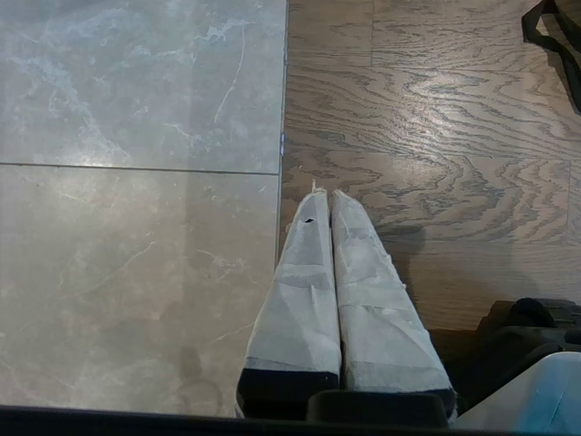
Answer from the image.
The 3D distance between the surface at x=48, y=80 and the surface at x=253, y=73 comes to 324 mm.
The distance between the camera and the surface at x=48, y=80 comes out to 620 mm.
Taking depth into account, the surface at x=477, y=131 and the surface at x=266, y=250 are 366 mm apart.
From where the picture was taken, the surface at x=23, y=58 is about 622 mm away.
